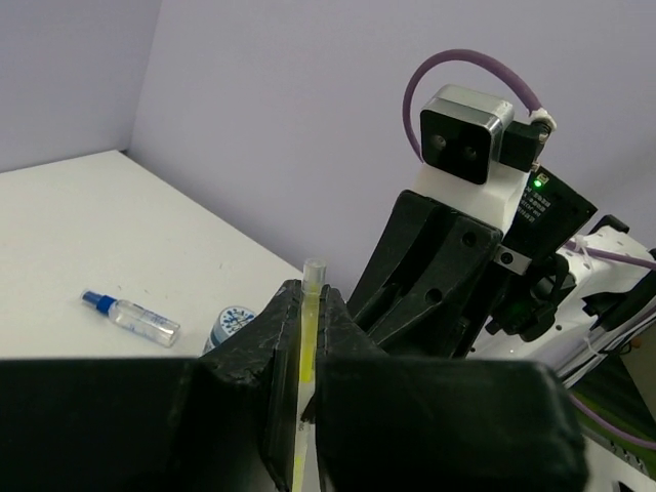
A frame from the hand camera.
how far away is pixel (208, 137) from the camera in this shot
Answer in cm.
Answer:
around 81.7 cm
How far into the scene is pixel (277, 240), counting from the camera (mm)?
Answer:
around 857 mm
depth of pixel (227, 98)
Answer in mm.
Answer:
around 772 mm
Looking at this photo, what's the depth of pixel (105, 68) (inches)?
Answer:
around 28.0 in
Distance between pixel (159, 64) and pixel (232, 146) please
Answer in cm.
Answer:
around 21.3 cm
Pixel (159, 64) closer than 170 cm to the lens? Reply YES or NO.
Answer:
YES
